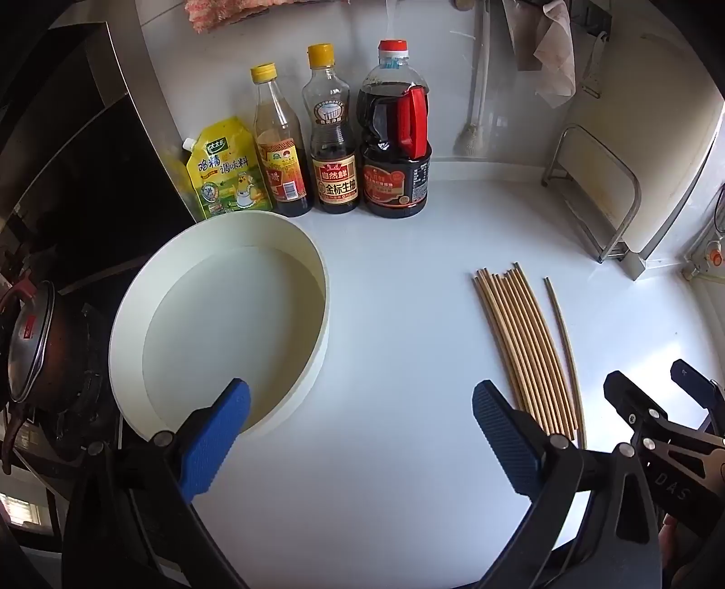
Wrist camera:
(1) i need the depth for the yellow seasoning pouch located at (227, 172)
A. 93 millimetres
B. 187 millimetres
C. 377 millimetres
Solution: C
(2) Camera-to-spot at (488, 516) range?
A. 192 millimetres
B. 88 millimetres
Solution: A
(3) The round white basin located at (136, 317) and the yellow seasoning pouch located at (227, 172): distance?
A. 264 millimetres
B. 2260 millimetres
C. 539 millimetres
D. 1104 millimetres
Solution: A
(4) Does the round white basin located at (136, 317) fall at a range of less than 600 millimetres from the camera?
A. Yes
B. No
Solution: A
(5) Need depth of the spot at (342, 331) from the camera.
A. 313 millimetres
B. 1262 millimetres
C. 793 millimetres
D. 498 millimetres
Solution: A
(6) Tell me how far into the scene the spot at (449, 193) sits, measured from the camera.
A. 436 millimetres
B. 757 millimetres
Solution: A
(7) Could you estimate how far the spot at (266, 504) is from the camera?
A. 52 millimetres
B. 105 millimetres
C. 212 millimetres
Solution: C
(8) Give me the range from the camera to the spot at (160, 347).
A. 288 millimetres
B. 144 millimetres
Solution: A
